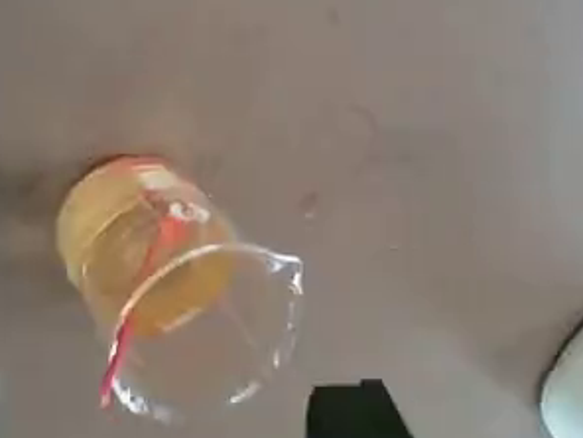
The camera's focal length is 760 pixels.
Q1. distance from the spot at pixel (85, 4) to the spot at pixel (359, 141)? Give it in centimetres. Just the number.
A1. 16.3

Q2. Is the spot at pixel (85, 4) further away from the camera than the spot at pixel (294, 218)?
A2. nope

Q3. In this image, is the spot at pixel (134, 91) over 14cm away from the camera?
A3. yep

